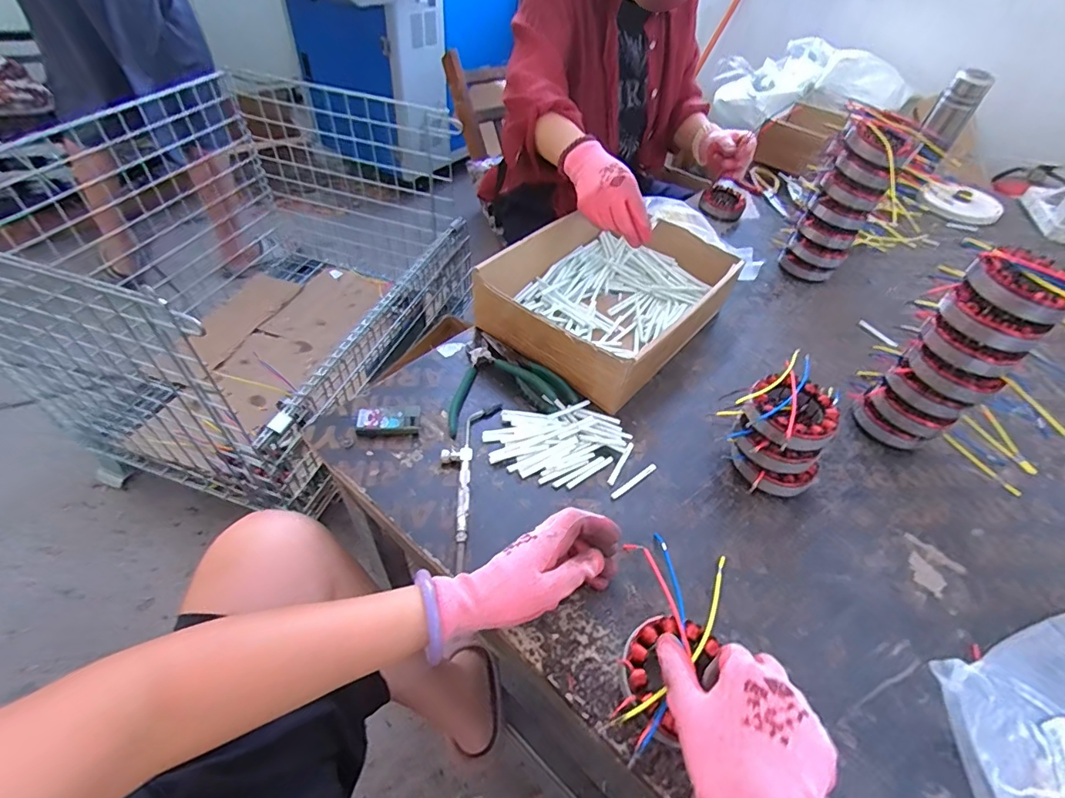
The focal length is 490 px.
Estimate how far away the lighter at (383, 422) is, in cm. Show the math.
Edges: (355, 422), (419, 422)
Physical span ≈ 7.1 cm
Apparent span = 419 - 355 = 64 px
Distance from the camera = focal length × physical span / apparent span = 490 × 7.1 / 64 = 54.4 cm
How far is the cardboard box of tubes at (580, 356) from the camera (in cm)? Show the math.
Edges: (503, 248), (671, 358)
Physical span ≈ 27.8 cm
Apparent span = √((671 - 503)² + (358 - 248)²) = 201 px
Distance from the camera = focal length × physical span / apparent span = 490 × 27.8 / 201 = 67.8 cm
